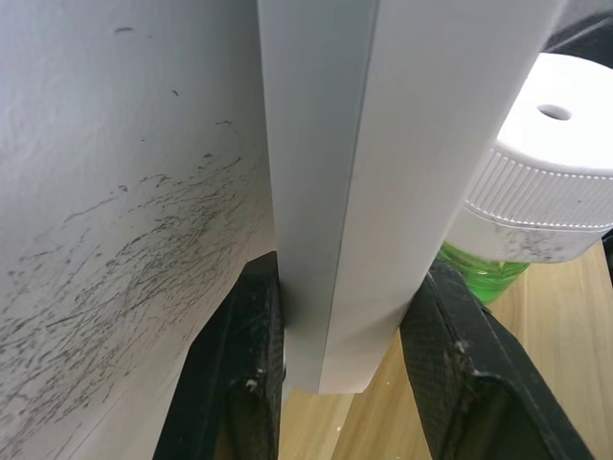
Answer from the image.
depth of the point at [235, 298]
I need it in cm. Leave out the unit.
7.3
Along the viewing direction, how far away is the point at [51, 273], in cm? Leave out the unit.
6.8
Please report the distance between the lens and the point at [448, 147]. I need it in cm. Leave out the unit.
5.2
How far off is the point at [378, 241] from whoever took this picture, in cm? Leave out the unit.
6.0
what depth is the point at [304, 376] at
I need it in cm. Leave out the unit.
10.4
